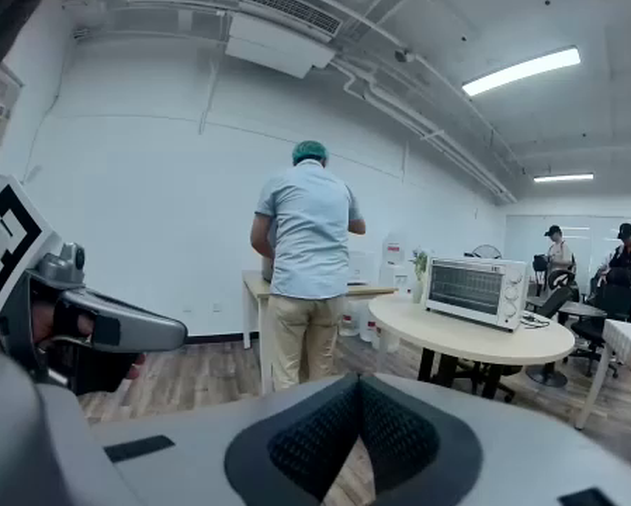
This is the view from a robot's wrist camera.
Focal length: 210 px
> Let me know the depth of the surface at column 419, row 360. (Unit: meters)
2.022 meters.
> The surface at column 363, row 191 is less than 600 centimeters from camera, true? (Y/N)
Y.
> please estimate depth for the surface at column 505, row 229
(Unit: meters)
4.650 meters.
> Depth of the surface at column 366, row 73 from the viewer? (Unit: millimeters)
2156 millimeters.
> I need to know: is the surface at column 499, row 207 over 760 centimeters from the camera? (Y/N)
N.
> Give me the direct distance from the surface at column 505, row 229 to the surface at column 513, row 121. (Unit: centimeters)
315.7 centimeters.
